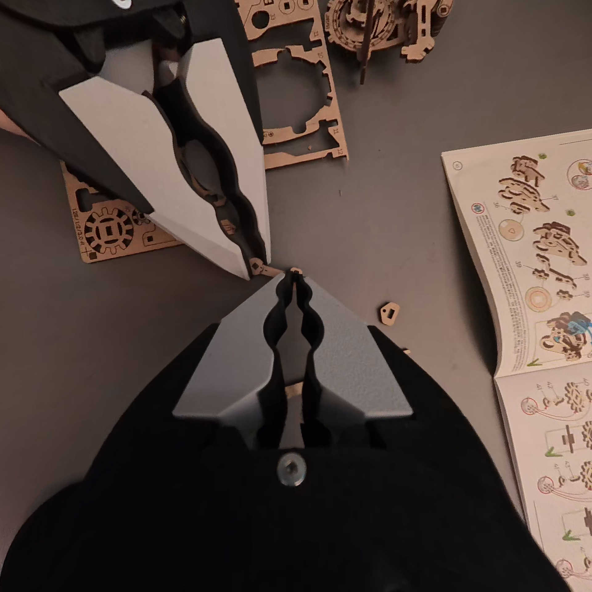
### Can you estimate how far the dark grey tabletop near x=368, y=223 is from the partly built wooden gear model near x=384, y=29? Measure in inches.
4.9 in.

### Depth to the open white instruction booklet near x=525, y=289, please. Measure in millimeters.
147 mm.

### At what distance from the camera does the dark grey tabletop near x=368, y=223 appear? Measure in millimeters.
165 mm.

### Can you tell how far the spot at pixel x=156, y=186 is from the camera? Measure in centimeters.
9.8 cm.

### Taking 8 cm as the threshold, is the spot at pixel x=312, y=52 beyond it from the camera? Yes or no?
Yes.

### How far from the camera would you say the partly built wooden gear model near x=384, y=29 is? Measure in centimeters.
15.9 cm.

